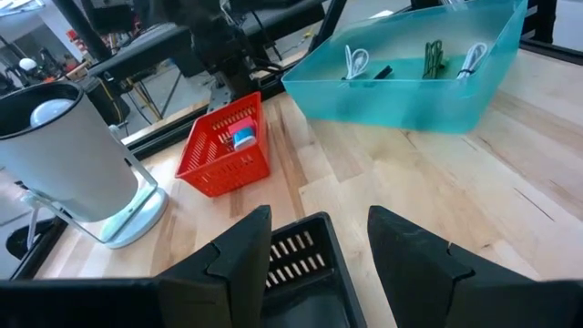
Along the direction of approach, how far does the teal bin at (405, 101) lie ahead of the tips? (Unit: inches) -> It's 8.5in.
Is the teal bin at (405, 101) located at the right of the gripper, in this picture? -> yes
